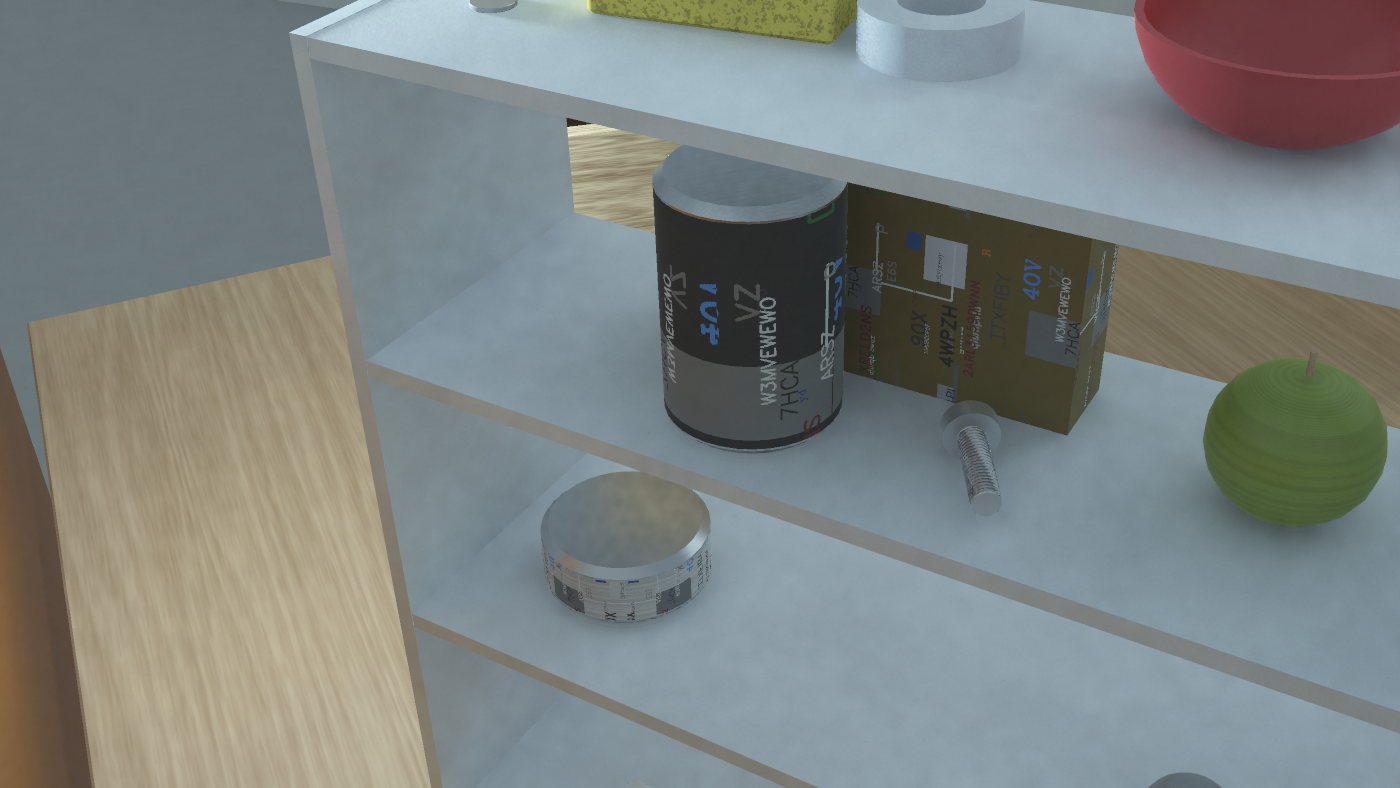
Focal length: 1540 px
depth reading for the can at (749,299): 22.5 in
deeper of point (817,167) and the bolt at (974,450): the bolt at (974,450)
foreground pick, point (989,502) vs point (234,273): point (989,502)
